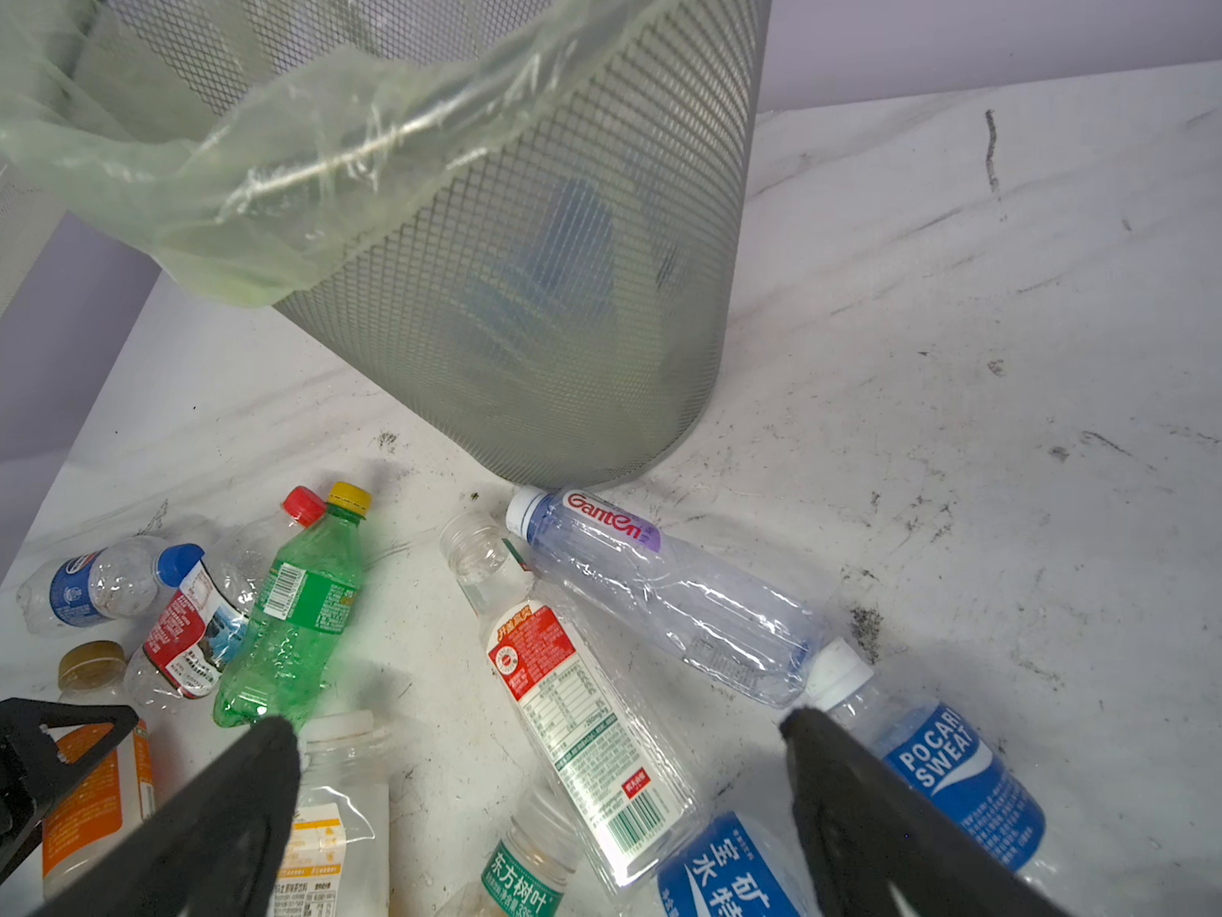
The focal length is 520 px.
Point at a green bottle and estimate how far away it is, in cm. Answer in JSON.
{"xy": [316, 575], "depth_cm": 34.3}
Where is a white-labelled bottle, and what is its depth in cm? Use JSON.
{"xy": [591, 724], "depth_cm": 25.0}
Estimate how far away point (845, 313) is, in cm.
35.2
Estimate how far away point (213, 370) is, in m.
0.538
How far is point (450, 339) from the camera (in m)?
0.176
